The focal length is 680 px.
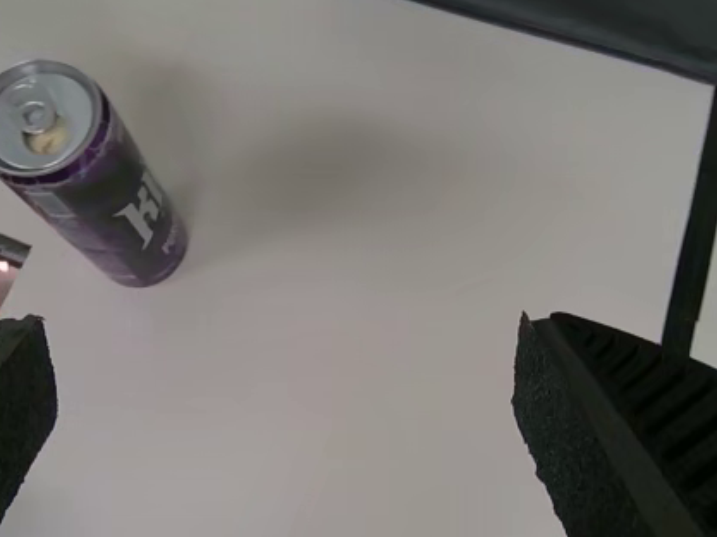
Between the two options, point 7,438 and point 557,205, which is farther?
point 557,205

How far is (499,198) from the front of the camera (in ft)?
1.411

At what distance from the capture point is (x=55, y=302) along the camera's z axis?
1.320 ft

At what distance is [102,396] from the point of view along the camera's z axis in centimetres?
38.5

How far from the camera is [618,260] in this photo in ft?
1.375

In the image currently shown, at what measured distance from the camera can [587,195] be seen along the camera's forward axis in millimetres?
432

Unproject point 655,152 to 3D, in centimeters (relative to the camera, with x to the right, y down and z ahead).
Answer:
(19.1, -7.5, 44.3)

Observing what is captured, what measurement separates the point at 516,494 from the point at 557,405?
302 mm

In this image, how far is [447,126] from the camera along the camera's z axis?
1.461 ft

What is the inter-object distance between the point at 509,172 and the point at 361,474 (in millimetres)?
208

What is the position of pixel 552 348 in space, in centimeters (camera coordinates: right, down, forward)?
(2.9, 1.2, 10.3)

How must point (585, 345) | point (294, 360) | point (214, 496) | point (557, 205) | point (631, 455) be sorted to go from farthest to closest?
point (557, 205)
point (294, 360)
point (214, 496)
point (585, 345)
point (631, 455)

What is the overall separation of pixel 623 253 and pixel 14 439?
390mm

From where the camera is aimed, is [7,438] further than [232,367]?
No

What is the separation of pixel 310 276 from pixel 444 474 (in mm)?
139

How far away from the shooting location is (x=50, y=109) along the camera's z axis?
275 millimetres

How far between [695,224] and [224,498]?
1.080 feet

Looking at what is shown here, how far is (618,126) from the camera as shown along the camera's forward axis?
17.66 inches

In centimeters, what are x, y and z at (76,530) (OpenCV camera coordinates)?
(-15.6, 14.5, 36.1)

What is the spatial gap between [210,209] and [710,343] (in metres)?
0.313

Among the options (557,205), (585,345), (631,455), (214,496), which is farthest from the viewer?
(557,205)

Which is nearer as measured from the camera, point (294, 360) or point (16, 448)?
point (16, 448)

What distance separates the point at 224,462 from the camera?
37.5 cm
